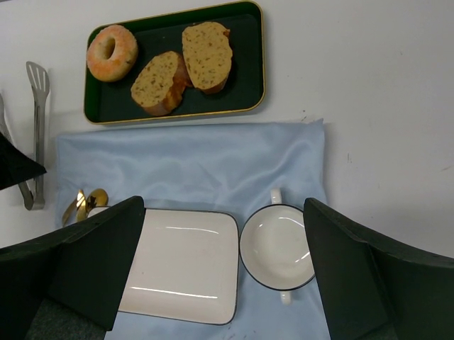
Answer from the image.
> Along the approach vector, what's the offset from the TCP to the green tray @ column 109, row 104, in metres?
0.317 m.
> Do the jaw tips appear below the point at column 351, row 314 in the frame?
No.
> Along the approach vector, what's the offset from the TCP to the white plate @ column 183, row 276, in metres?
0.056 m.
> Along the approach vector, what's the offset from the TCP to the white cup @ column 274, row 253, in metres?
0.074 m.
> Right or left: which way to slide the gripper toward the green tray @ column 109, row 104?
The answer is left.
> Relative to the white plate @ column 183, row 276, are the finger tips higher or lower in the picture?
The finger tips are higher in the picture.
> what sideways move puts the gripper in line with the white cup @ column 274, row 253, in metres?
Approximately 0.062 m to the right.
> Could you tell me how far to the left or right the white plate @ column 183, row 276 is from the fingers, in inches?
Close to 2.6 in to the left.
